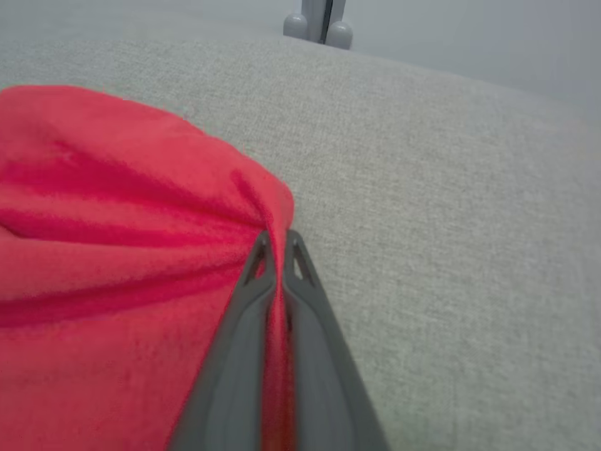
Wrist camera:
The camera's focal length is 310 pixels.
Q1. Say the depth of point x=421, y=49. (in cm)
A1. 45.6

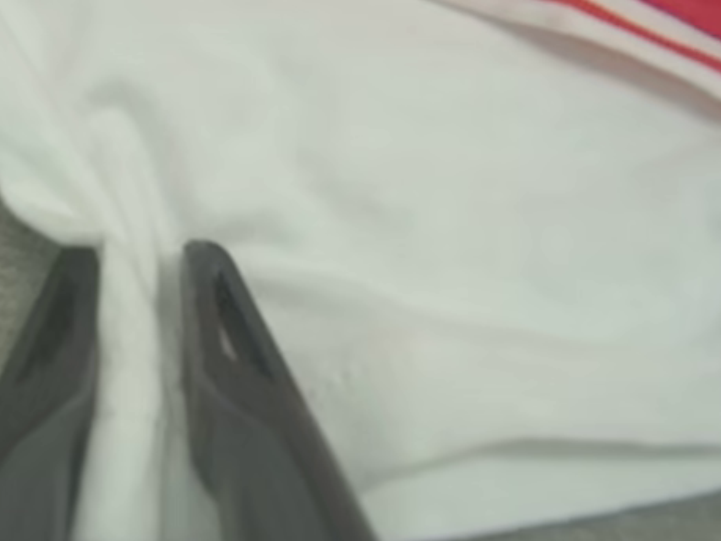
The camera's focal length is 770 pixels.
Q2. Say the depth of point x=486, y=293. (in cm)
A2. 11.3

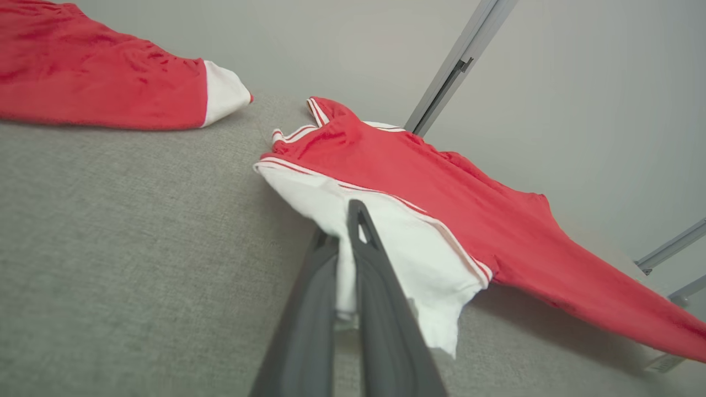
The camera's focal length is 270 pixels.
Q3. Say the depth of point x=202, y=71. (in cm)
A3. 25.1

